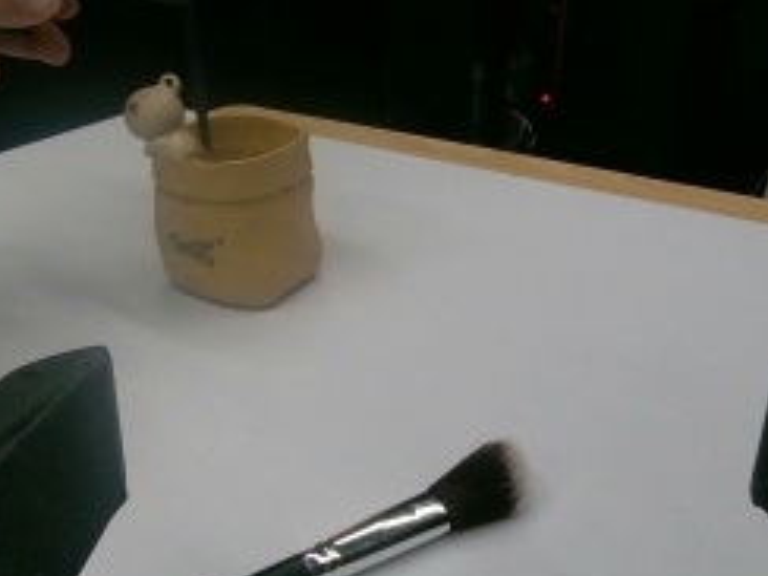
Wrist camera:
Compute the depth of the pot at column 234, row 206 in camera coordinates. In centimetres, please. About 31 cm.
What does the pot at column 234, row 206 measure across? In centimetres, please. About 8 cm.
